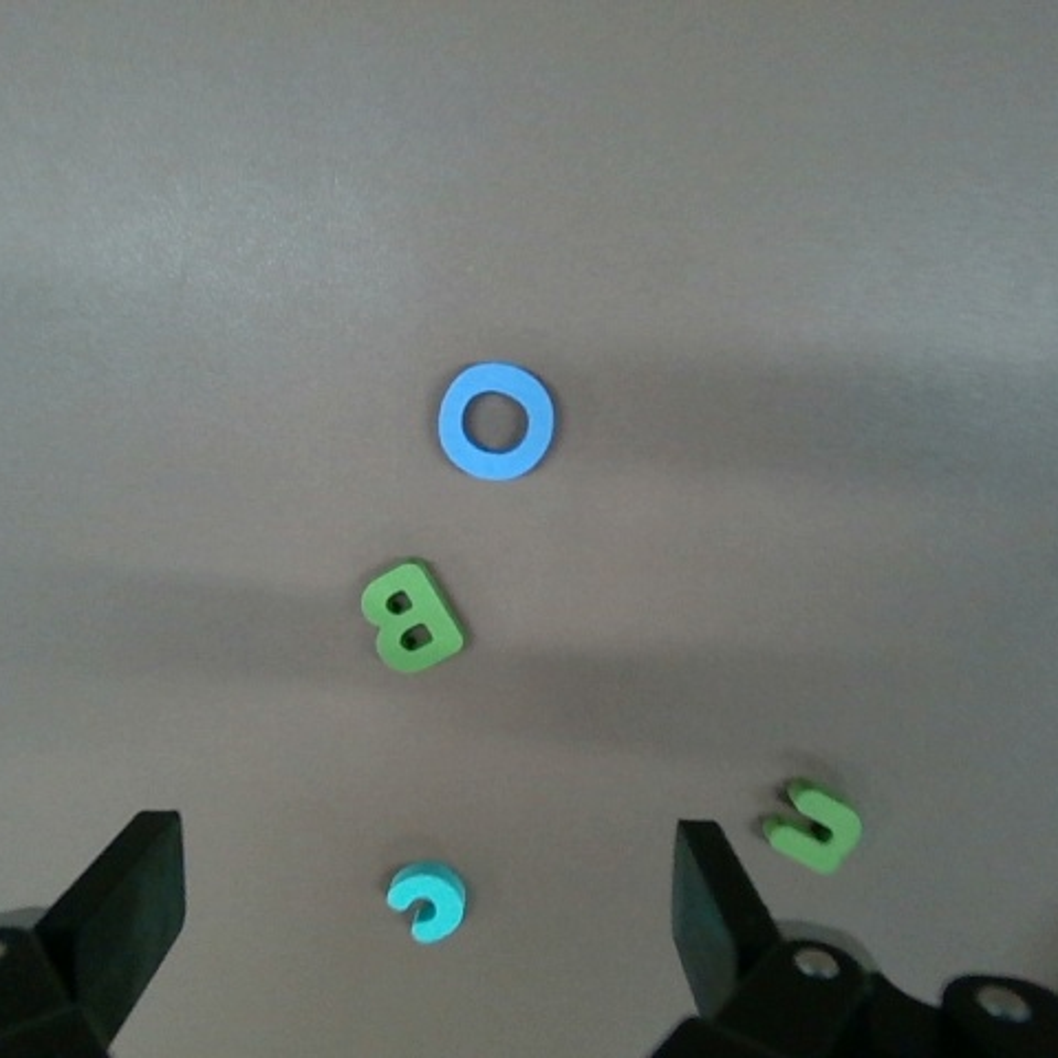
[request] The small green letter @ column 419, row 633 — how wide is it in reality? In inches, please.
[reply] It measures about 0.9 inches.
